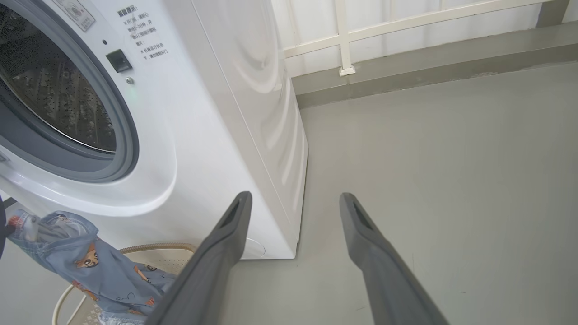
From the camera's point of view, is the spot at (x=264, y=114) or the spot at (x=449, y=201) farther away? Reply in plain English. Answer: The spot at (x=449, y=201) is the farther one.
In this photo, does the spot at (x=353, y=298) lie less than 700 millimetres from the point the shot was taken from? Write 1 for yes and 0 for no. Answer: 1
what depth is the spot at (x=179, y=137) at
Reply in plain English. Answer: It's about 285 millimetres away.
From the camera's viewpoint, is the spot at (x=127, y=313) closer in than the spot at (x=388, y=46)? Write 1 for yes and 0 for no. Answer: 1
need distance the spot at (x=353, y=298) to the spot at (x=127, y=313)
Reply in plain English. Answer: Roughly 383 millimetres in a straight line.
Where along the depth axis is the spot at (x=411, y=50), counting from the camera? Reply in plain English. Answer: Looks like 1007 millimetres.
